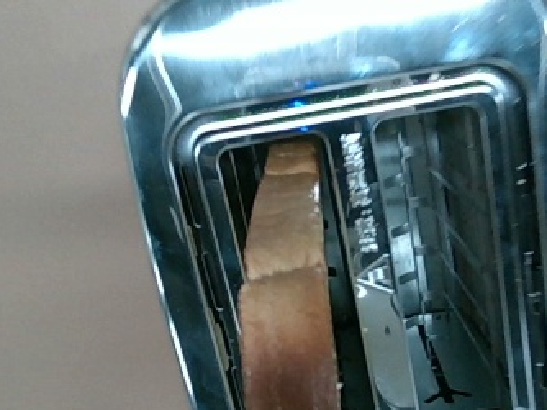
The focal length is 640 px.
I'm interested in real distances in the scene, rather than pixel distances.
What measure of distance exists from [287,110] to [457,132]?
0.066m

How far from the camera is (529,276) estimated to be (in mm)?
214

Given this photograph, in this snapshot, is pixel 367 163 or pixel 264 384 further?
pixel 367 163

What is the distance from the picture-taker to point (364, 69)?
0.198 metres

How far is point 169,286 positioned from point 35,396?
0.273 m

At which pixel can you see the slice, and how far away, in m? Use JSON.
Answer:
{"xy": [292, 384], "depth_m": 0.122}

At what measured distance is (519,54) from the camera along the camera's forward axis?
19.7cm

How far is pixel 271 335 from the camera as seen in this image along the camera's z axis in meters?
0.124

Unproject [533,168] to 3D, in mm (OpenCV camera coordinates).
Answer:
(87, -12, 206)

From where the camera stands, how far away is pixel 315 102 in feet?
0.663

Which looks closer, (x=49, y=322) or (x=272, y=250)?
(x=272, y=250)

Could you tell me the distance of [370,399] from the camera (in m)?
0.230

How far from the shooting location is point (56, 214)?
409 millimetres

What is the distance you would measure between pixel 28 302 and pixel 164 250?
244 mm

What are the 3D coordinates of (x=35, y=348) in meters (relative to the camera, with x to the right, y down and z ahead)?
(-0.157, 0.095, 0.432)

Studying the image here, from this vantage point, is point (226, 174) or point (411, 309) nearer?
point (226, 174)

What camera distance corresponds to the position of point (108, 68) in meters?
0.386

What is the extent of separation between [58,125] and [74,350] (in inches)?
5.81
